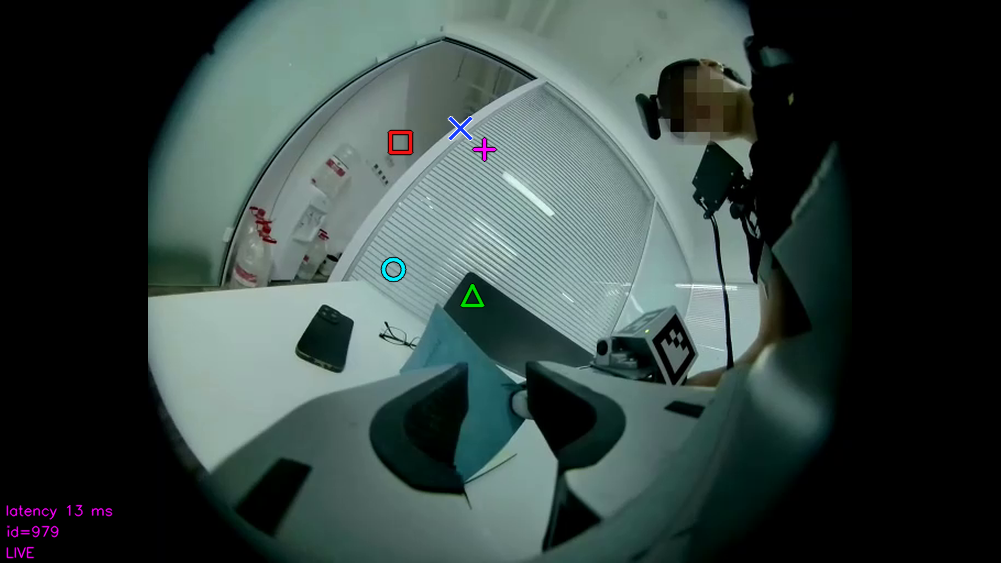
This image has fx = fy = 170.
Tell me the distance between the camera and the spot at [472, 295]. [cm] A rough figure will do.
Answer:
57
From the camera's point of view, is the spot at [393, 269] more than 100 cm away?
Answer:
no
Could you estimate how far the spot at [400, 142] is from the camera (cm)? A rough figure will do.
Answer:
154
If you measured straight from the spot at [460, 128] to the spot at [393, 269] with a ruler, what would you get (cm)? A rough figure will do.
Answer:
67
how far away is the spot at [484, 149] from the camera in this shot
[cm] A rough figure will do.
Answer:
64
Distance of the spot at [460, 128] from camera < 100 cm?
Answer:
yes
